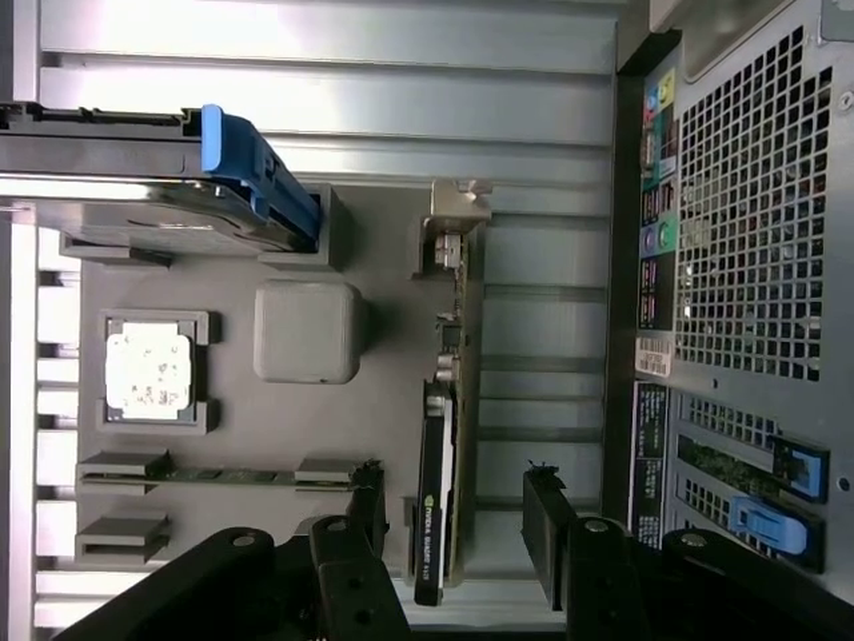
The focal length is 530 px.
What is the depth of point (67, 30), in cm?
28.5
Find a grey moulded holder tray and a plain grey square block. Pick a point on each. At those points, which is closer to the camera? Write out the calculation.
Grey moulded holder tray: at (390, 314), depth ≈ 28.7 cm
Plain grey square block: at (308, 331), depth ≈ 14.6 cm
Depths: 14.6 < 28.7
Answer: plain grey square block
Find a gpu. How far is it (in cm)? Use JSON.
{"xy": [438, 449], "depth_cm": 21.5}
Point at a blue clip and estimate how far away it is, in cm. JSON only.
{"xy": [235, 150], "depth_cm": 13.1}
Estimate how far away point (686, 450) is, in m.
0.26
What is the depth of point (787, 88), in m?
0.17
